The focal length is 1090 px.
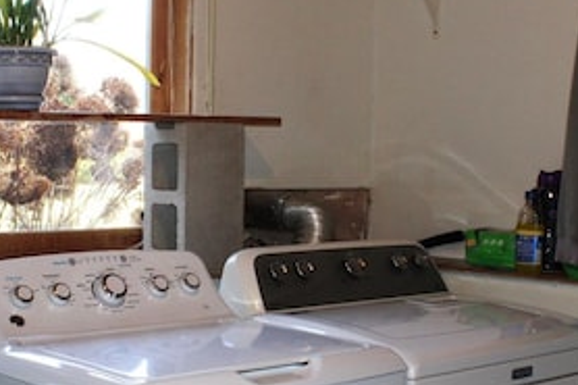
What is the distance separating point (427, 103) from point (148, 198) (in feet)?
3.12

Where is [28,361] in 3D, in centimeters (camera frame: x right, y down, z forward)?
(-45, 29, 187)

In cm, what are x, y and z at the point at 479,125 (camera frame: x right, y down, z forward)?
(54, -19, 316)

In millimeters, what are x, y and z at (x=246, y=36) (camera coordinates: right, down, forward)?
(-121, -436, 3096)

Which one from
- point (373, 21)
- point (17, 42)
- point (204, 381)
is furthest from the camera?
point (373, 21)

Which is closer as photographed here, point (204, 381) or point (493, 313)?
point (204, 381)

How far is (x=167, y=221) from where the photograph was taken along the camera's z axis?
2.77 meters

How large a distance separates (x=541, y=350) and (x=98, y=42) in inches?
52.9

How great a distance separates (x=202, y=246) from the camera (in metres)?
2.71

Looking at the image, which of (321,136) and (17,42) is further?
(321,136)

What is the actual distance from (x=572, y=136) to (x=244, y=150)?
2.82 feet

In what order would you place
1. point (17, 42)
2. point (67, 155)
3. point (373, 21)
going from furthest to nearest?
point (373, 21), point (67, 155), point (17, 42)

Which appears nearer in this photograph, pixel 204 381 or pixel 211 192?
pixel 204 381

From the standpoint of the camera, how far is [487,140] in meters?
3.14

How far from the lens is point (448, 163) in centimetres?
323

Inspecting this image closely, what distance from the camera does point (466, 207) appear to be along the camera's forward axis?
10.5 ft

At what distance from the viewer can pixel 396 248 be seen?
2741mm

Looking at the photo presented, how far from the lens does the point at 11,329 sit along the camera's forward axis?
2.01m

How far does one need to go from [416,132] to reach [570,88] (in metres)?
0.67

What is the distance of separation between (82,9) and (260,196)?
71cm

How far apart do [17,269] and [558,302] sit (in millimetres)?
1397

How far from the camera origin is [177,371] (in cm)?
176

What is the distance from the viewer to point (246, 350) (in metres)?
1.96
